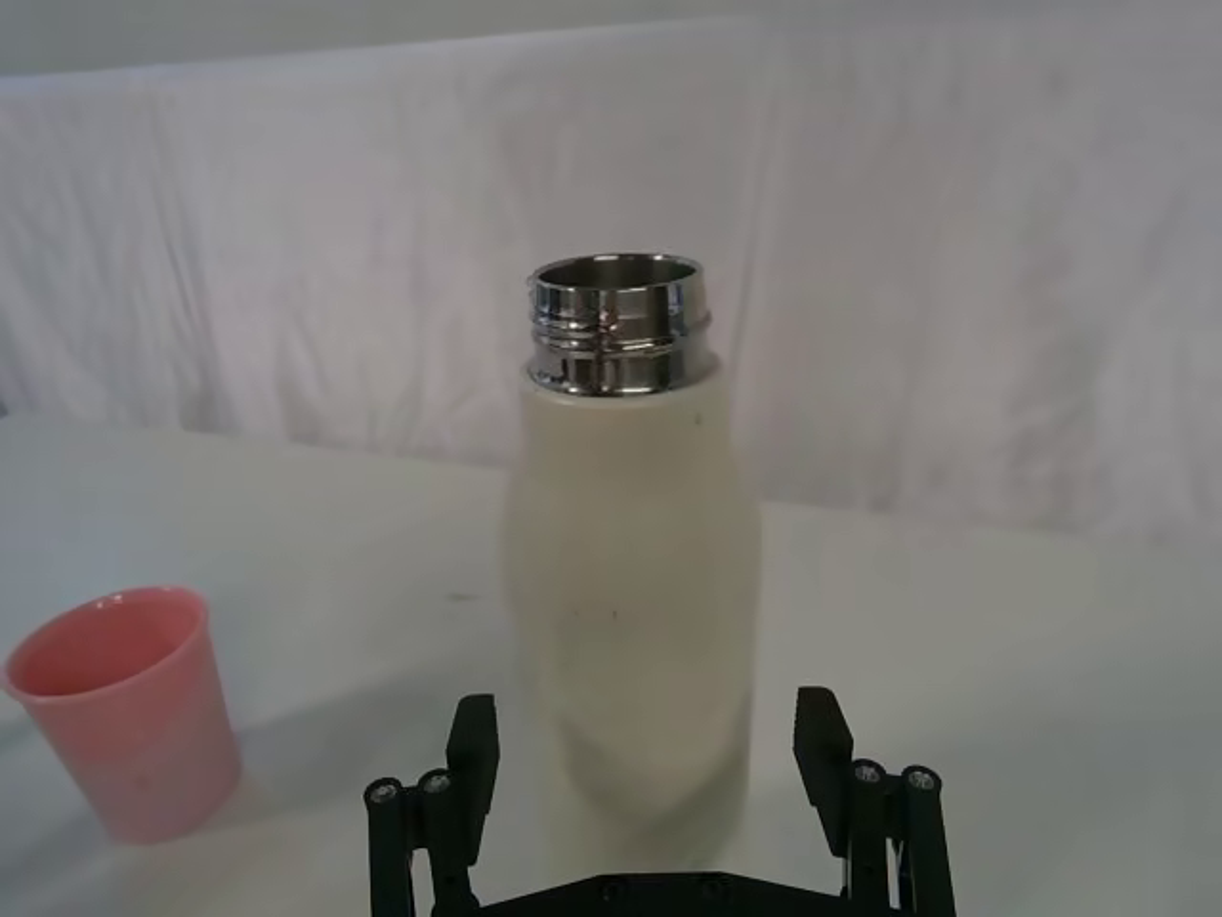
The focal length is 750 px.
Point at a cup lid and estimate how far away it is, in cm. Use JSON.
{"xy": [126, 709], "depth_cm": 26.5}
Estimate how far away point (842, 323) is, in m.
0.520
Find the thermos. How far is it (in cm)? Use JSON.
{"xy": [629, 595], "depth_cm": 16.3}
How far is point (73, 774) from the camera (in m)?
0.281
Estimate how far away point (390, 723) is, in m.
0.353
